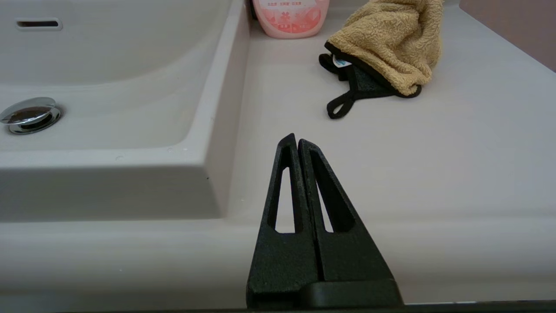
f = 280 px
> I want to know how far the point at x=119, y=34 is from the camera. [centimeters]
39.3 cm.
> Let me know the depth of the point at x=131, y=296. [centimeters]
18.7 cm.
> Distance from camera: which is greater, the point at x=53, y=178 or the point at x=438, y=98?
The point at x=438, y=98.
